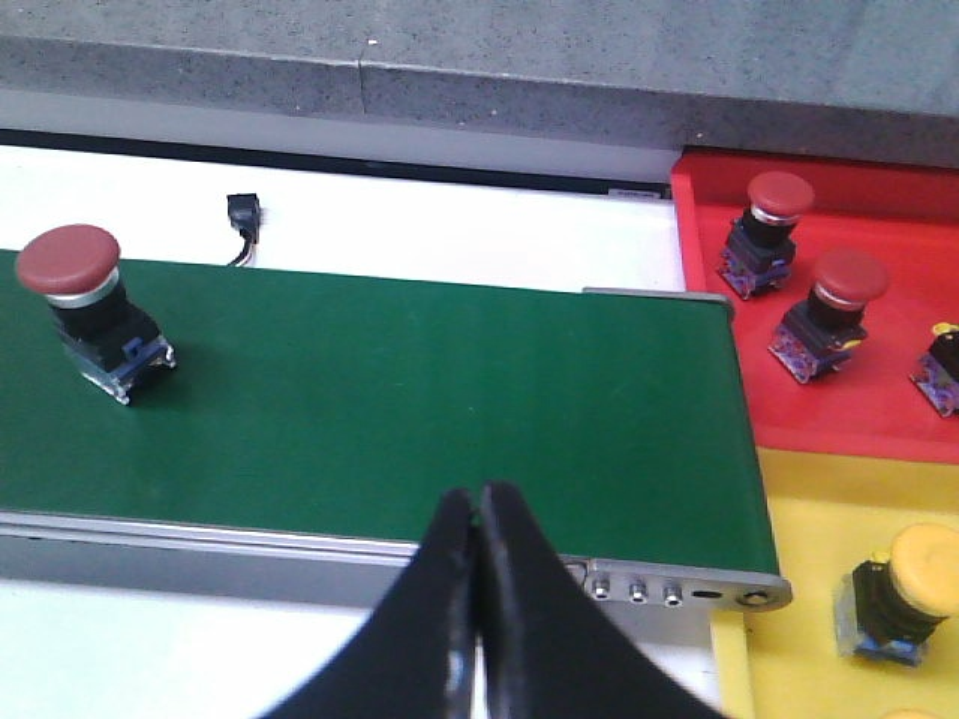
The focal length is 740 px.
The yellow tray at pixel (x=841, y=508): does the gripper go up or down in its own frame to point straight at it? It's down.
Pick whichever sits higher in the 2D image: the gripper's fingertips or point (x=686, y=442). In the 2D image, point (x=686, y=442) appears higher than the gripper's fingertips.
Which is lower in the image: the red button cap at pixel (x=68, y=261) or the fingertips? The fingertips are lower in the image.
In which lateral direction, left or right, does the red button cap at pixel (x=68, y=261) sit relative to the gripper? Left.
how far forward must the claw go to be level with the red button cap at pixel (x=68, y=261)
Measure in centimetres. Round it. That'd be 18 cm.
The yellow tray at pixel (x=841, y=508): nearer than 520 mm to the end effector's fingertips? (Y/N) Y
